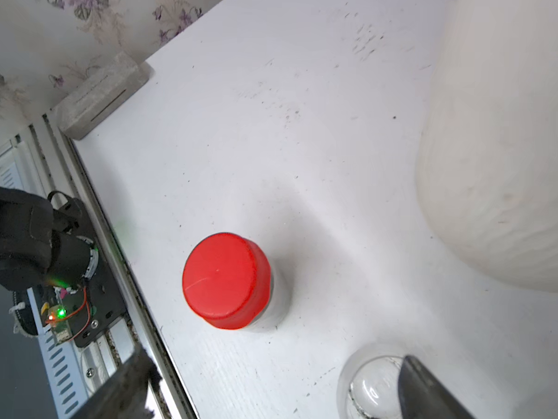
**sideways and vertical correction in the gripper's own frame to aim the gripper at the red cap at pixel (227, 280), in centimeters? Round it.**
Go 3 cm to the left and 8 cm down.

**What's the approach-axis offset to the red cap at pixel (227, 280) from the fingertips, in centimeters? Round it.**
13 cm more.

